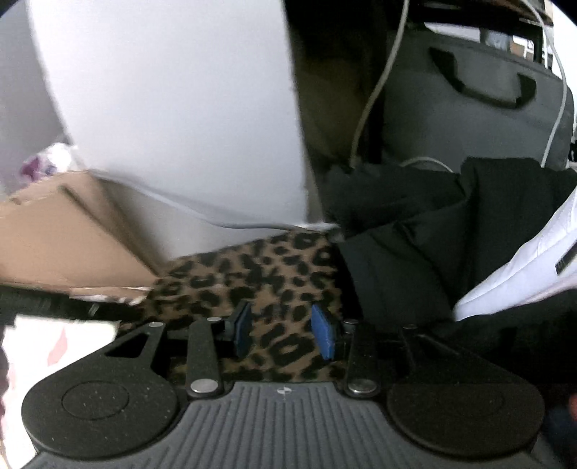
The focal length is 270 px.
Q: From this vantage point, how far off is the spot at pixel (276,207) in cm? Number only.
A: 34.0
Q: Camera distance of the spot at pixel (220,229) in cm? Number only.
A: 34.3
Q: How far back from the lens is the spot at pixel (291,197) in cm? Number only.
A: 33.5
